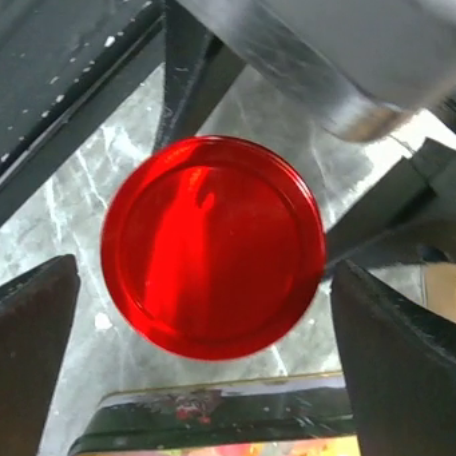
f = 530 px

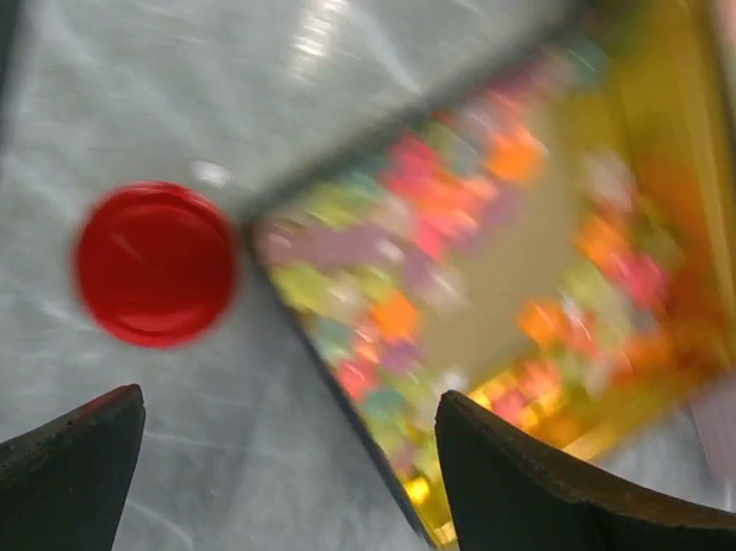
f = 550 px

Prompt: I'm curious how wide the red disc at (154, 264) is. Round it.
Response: Roughly 0.06 m.

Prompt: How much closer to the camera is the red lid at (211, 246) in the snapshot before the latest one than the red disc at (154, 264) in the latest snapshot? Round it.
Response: 0.07 m.

